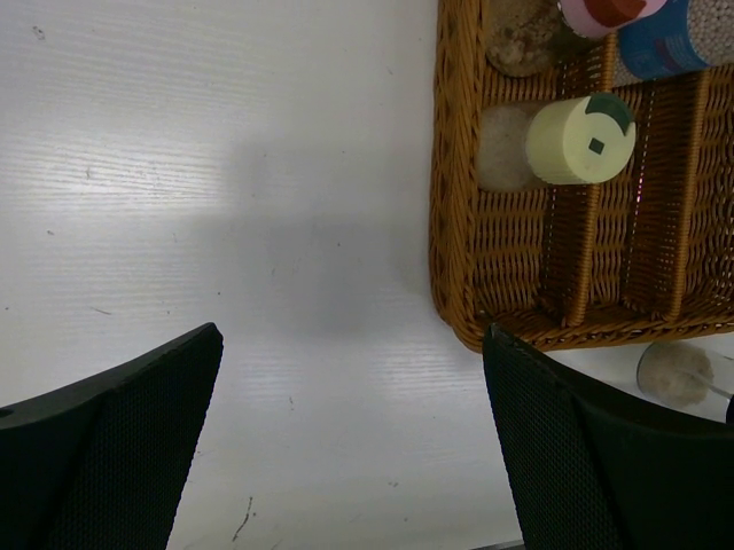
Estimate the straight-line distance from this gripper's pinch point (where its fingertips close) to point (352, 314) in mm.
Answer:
195

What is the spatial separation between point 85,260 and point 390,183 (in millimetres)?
212

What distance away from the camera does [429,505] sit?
1.312 feet

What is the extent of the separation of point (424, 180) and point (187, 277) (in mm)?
184

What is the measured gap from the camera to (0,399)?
292 mm

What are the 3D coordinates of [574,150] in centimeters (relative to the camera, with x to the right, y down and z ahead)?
(10.8, -6.7, 23.4)

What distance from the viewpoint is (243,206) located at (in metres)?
0.307

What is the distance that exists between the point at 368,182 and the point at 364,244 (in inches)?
1.78

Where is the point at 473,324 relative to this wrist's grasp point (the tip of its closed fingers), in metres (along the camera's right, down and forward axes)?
(0.077, 0.014, 0.154)

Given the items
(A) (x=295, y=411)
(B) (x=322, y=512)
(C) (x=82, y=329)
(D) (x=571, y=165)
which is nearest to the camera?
(D) (x=571, y=165)

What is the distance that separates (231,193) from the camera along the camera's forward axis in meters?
0.303

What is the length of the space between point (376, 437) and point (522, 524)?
27.4 cm

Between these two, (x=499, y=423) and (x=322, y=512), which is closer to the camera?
(x=499, y=423)

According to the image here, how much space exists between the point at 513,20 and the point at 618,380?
1.092 feet

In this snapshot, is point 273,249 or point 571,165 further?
point 273,249

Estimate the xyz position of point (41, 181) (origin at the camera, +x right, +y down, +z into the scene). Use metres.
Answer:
(-0.199, -0.060, 0.273)

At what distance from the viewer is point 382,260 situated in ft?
1.120

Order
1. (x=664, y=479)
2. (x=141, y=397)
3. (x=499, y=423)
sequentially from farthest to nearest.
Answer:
(x=499, y=423) → (x=141, y=397) → (x=664, y=479)

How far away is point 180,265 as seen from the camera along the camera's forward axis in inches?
11.98

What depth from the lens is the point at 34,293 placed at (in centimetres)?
28.5

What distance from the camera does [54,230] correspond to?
28.0 centimetres

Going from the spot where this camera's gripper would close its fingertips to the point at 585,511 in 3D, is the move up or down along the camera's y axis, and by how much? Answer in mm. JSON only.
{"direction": "down", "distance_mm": 23}

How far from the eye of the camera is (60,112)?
0.881ft

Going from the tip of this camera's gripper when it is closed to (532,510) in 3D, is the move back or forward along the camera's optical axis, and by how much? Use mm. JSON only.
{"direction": "back", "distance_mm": 49}

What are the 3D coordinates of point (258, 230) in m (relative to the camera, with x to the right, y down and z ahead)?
(-0.075, -0.034, 0.313)

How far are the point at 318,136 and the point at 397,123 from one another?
0.191 ft

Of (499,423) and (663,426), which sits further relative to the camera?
(499,423)
